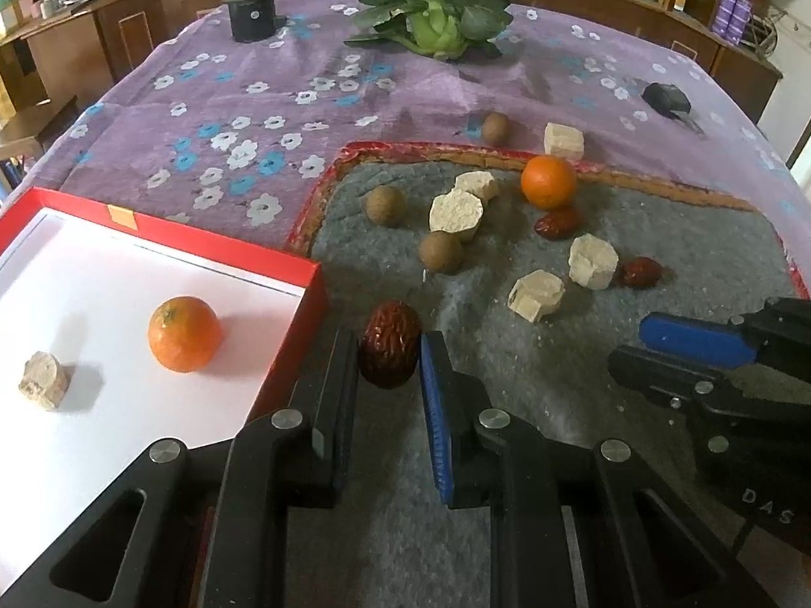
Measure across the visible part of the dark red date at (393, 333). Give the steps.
Physical size ~ 3.0 cm
Edge pixels: (378, 388), (403, 302)
Size in the image = sqrt((403 - 378)**2 + (388 - 302)**2) = 90 px
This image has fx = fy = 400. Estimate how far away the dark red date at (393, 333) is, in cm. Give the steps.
Depth = focal length * physical size / size in the image = 400 * 3.0 / 90 = 13.3 cm
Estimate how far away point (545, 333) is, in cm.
18.6
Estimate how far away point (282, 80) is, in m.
0.36
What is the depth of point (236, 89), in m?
0.35
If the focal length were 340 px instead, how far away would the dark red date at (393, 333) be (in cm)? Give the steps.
Depth = focal length * physical size / size in the image = 340 * 3.0 / 90 = 11.3 cm
